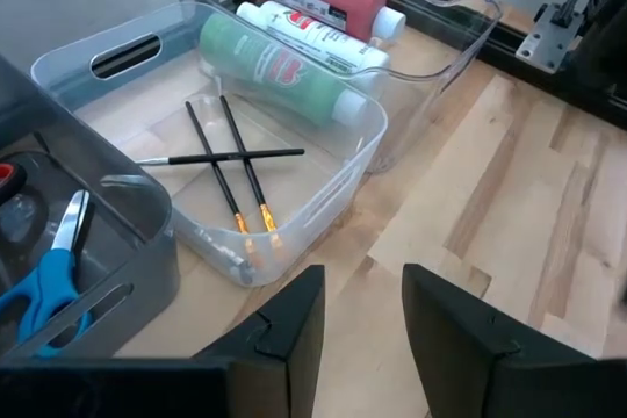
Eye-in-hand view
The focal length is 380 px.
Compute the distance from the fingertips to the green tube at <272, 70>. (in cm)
25.3 centimeters
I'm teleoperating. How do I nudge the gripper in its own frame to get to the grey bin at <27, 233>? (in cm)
21.7 centimeters to the left, 4.4 centimeters down and 13.5 centimeters forward
